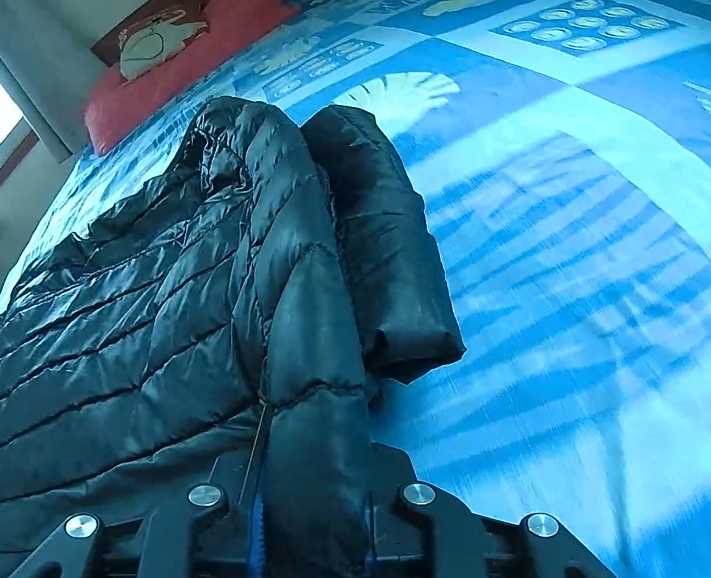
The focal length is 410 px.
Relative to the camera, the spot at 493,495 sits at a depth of 11.2 centimetres.
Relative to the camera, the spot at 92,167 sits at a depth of 108.7 centimetres.
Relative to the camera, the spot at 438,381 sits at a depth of 14.8 centimetres.
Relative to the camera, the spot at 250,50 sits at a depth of 91.7 centimetres.
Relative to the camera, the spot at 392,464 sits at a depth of 8.5 centimetres.
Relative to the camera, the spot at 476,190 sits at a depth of 20.2 centimetres.
